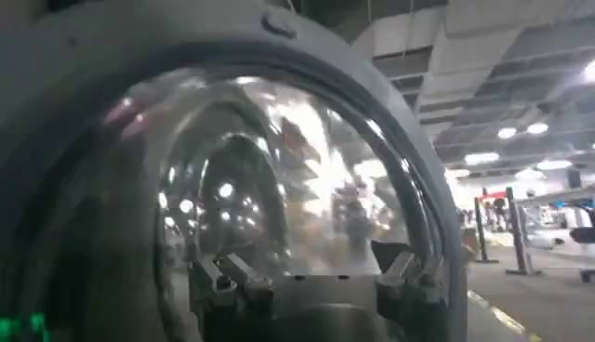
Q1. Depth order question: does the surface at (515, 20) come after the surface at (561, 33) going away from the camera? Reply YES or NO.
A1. NO

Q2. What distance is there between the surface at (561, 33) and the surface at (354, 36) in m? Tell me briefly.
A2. Approximately 3.52 m.

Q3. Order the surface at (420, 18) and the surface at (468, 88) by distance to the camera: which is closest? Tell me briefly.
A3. The surface at (420, 18) is nearer the lens.

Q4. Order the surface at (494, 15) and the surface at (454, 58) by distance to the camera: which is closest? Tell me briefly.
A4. The surface at (494, 15) is in front.

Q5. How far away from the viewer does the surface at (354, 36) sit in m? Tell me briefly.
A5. About 5.02 m from the camera.

